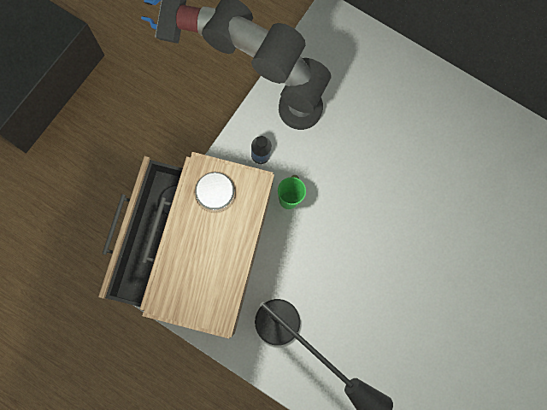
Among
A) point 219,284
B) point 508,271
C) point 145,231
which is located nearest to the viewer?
point 219,284

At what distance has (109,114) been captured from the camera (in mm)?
2309

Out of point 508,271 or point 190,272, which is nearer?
point 190,272

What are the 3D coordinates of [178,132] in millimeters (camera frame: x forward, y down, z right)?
(2305, -326, -430)

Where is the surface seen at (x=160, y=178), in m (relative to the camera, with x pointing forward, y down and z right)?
(1.324, -0.068, -0.294)

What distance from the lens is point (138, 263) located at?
1275 millimetres

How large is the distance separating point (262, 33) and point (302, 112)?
0.766 ft

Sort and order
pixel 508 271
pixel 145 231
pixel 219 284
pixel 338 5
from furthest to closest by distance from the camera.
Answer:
1. pixel 338 5
2. pixel 508 271
3. pixel 145 231
4. pixel 219 284

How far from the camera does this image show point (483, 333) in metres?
1.379

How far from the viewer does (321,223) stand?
4.672ft

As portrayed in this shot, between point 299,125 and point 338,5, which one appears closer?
point 299,125

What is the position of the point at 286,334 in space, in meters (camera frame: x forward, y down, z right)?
(1.337, 0.339, 0.035)

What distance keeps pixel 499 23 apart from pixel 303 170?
2.069 feet

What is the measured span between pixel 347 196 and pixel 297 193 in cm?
14.8

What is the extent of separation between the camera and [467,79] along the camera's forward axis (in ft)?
5.054

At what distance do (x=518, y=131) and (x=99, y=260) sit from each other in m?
1.666

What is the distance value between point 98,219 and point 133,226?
1.042 metres

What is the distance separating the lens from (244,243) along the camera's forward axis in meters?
1.115

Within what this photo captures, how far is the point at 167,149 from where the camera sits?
228.5cm

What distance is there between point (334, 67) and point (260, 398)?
1.342 m

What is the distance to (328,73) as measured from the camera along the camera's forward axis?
1322 mm

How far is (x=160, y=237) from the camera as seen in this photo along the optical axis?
1292 millimetres

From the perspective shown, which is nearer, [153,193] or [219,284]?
[219,284]
